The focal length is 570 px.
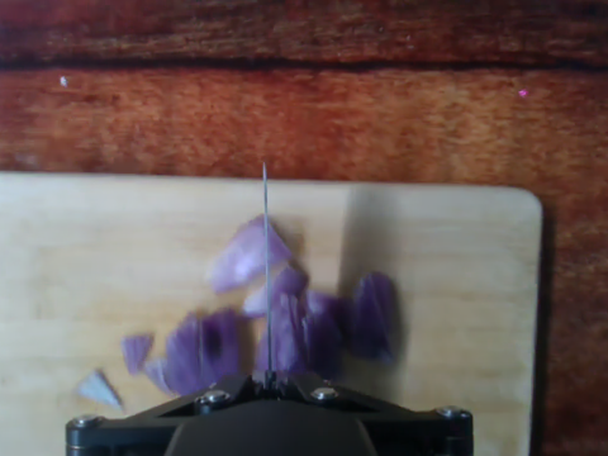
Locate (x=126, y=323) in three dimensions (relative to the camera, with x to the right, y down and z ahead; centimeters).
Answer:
(-9.8, 5.3, 31.2)

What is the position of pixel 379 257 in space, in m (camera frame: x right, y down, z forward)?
(0.041, 0.016, 0.315)

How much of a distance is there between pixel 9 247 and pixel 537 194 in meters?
0.296

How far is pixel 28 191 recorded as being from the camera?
1.002ft

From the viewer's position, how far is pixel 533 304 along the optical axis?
0.320 m

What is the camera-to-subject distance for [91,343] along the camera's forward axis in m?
0.313

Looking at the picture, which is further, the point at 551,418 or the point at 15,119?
the point at 551,418

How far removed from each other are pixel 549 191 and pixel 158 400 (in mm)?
249

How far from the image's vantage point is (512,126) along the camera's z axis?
0.328 m

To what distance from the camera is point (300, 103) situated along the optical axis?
0.323 metres

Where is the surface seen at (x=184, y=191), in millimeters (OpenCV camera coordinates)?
(-65, -20, 309)

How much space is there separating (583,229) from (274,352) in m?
0.189

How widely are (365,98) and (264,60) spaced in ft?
0.200

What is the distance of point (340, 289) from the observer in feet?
1.035

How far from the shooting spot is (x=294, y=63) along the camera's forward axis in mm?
321

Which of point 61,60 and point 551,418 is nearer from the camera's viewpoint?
point 61,60

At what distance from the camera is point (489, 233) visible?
12.44 inches

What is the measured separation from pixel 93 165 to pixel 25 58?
0.069m

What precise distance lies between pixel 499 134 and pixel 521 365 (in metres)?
0.129

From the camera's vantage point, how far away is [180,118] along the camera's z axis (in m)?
0.322
